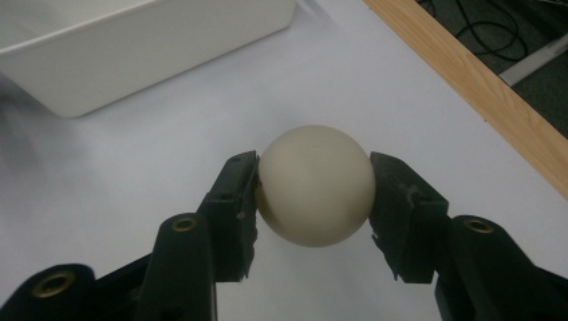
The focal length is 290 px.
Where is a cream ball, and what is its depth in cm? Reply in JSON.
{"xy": [315, 185], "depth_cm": 8.8}
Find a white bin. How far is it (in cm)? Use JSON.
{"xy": [134, 40], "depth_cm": 23.0}
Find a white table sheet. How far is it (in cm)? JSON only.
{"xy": [134, 166], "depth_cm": 25.9}
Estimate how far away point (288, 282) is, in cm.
23.9
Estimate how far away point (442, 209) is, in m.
0.073
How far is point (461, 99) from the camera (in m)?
0.339
